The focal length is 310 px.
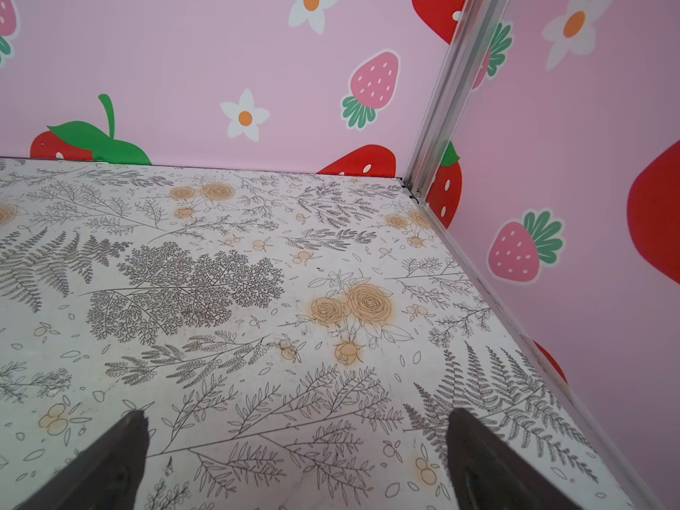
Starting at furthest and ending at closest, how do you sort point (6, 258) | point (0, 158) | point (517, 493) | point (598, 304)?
point (0, 158), point (598, 304), point (6, 258), point (517, 493)

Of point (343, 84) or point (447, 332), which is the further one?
point (343, 84)

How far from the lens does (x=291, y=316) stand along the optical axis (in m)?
0.25

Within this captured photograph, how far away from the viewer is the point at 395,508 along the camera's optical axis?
0.18m

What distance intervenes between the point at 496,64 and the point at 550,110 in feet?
0.34

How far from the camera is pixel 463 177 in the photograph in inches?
17.22

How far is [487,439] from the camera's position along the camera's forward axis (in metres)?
0.08

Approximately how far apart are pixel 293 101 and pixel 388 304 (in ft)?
0.94

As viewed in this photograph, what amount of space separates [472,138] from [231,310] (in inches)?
14.39

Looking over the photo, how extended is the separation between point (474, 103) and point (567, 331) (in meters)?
0.28

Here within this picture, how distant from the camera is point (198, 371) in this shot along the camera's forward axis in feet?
0.66

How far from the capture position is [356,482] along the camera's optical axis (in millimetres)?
180

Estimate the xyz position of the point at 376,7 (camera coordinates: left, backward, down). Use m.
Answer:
(-0.040, -0.375, -0.279)

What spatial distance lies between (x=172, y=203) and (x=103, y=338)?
17.1cm

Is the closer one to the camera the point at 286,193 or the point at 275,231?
the point at 275,231

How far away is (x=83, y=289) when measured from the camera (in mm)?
222

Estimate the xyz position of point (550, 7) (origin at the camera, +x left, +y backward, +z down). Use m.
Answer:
(-0.205, -0.335, -0.230)

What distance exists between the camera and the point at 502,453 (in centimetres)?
8.0

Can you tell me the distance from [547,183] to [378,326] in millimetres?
221

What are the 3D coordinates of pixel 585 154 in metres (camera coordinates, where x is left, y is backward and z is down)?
(-0.213, -0.305, -0.083)

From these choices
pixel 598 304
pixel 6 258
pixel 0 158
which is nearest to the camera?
pixel 6 258

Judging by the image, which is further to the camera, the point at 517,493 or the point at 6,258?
the point at 6,258

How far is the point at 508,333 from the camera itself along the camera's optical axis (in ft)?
0.99
